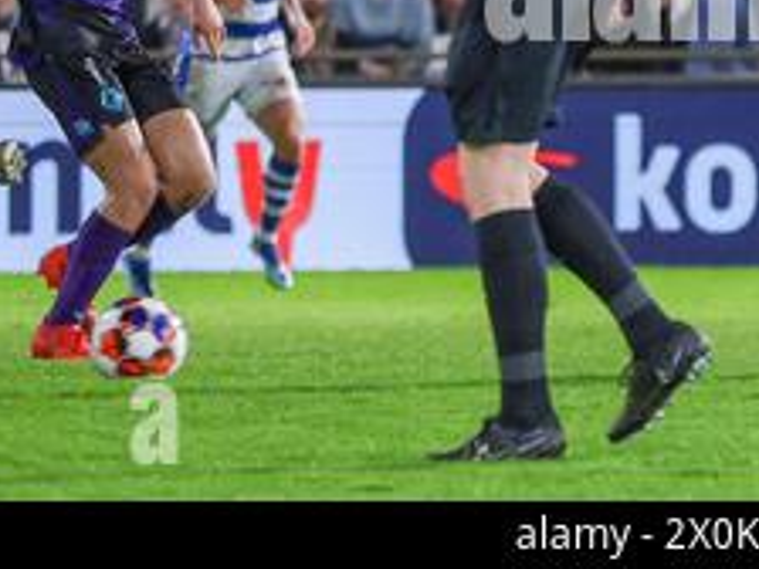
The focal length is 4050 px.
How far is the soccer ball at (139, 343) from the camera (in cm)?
1279.7
